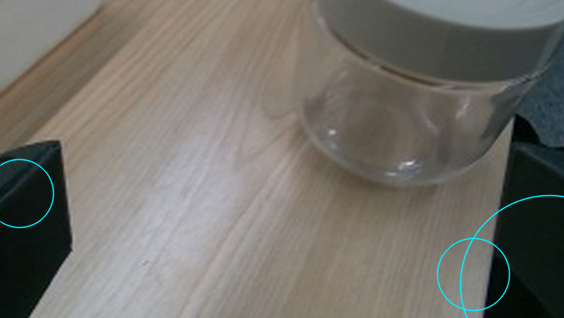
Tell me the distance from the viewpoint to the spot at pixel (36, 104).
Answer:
20 cm
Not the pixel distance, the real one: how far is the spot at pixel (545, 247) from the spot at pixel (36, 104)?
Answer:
20 cm
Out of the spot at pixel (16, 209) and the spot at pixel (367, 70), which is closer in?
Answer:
The spot at pixel (16, 209)
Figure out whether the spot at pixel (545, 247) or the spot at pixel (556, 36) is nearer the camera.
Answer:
The spot at pixel (545, 247)
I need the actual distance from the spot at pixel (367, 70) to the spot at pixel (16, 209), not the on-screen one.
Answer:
10 cm
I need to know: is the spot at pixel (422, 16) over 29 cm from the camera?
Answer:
No
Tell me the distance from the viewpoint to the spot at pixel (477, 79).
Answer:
13 cm
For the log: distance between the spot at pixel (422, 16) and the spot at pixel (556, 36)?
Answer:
4 cm
